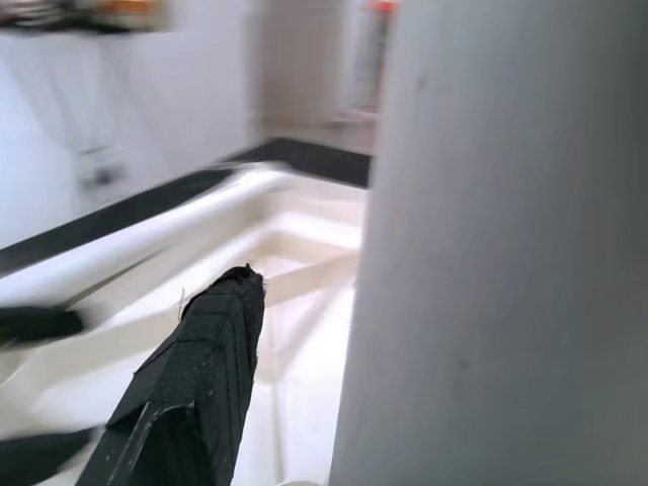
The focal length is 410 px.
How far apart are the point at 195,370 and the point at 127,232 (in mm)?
342

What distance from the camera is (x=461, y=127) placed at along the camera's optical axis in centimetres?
4.7

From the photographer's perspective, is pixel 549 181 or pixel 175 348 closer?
pixel 549 181

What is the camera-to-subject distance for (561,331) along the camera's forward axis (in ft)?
0.152

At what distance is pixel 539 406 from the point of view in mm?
48

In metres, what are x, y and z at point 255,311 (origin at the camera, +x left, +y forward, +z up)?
(0.016, 0.095, -0.017)

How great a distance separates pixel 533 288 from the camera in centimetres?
4.6

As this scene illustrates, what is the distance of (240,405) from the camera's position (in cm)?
8.0

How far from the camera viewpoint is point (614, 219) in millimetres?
43

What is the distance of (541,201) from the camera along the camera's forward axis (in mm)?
44

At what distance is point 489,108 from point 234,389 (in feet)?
0.208

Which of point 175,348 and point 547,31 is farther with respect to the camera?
point 175,348

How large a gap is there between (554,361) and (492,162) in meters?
0.024

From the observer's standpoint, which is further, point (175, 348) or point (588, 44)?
point (175, 348)

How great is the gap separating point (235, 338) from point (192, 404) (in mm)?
19

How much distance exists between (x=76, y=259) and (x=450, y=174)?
1.150ft

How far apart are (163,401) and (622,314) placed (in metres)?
0.061

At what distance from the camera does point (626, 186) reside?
0.136 feet

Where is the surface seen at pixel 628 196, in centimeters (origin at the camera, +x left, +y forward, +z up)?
(-3.1, 4.2, 0.4)

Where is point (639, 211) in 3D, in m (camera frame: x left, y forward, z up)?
(-0.032, 0.042, 0.003)

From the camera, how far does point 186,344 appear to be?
0.233 feet
